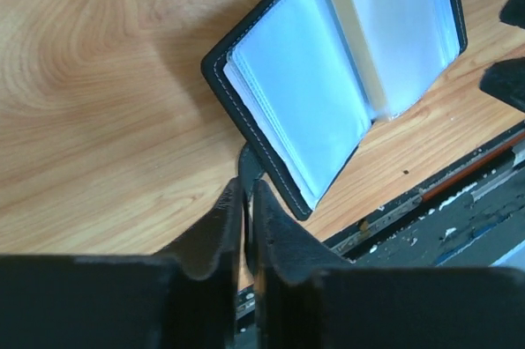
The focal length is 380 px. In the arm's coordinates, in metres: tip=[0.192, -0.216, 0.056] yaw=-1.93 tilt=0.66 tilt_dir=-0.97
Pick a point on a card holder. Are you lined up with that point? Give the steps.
Card holder: pixel (326, 63)
Where the gripper would land if lowered vertically: (207, 145)
Gap right in the picture ~ 0.055 m
Gap up in the picture ~ 0.040 m
Picture right, in the arm's axes = (cos(yaw), sin(yaw)) = (cos(-1.93), sin(-1.93)) = (-0.352, -0.936)
Picture up, in the arm's axes = (-sin(yaw), cos(yaw)) = (0.936, -0.352)
Move = gap right * picture right + gap up * picture up = 0.055 * (-0.352, -0.936) + 0.040 * (0.936, -0.352) = (0.018, -0.066) m
New position = tip + move = (0.192, -0.216) + (0.018, -0.066) = (0.210, -0.282) m
Distance to move = sqrt(0.018**2 + (-0.066)**2) = 0.068 m
Lined up (within 0.02 m)? 0.068 >= 0.02, so no
